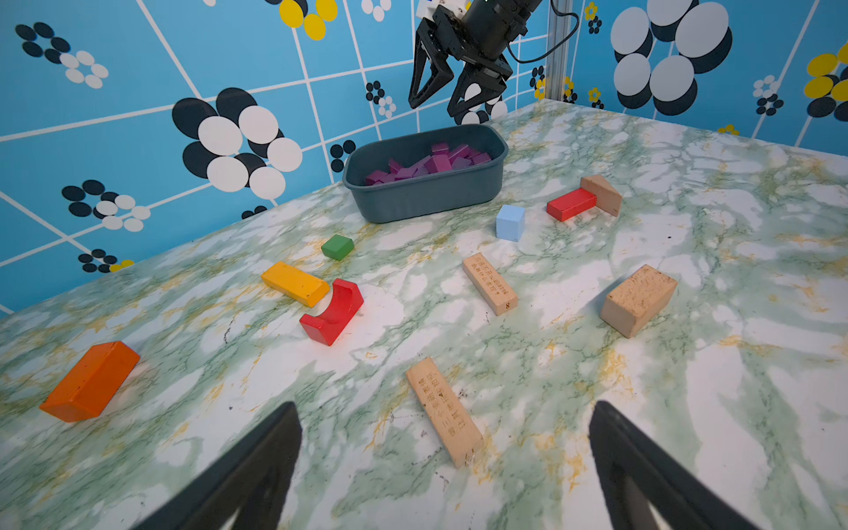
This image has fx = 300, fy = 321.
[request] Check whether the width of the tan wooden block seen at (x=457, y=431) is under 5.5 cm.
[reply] Yes.
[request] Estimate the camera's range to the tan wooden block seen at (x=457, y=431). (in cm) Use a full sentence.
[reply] The camera is separated from the tan wooden block seen at (x=457, y=431) by 21 cm.
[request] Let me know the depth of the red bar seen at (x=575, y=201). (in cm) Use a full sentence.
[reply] The red bar seen at (x=575, y=201) appears at a camera distance of 40 cm.
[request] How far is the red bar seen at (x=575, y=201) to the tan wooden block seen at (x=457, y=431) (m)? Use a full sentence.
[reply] Measured in 3D, the distance from the red bar seen at (x=575, y=201) to the tan wooden block seen at (x=457, y=431) is 0.31 m.
